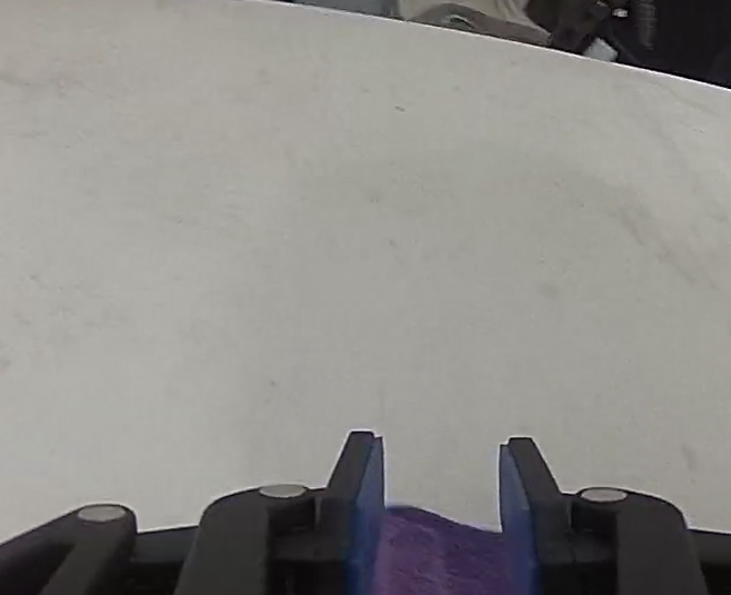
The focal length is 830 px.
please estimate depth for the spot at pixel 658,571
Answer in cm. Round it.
It's 8 cm away.
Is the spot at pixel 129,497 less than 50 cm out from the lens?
yes
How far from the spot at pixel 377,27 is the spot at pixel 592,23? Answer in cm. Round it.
They're about 88 cm apart.
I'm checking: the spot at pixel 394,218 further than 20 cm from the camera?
yes
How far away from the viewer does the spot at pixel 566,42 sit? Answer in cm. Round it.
Roughly 128 cm from the viewpoint.
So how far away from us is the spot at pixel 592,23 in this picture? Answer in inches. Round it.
Somewhere near 49 in.
